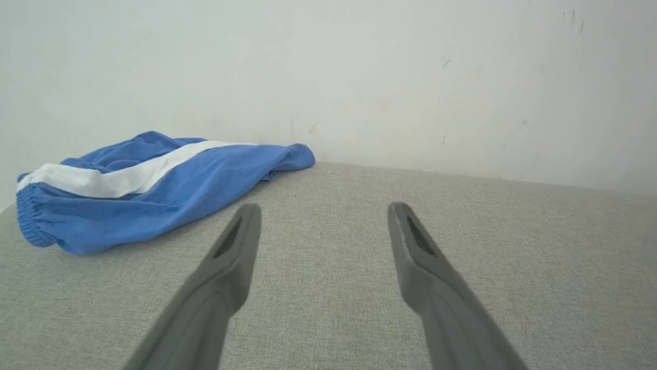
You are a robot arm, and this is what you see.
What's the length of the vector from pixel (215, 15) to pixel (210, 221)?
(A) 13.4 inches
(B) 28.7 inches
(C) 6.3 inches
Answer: (A)
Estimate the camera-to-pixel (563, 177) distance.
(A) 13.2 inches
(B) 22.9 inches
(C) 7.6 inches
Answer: (B)
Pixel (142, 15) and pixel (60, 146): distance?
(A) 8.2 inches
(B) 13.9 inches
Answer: (B)
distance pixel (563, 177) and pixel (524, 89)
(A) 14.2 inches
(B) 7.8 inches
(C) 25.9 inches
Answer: (B)
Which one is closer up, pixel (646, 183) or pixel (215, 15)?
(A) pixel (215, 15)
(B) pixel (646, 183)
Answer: (A)
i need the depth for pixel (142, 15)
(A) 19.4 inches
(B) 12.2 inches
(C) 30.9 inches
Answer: (A)
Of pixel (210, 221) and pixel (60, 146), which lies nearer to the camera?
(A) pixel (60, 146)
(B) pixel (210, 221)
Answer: (B)
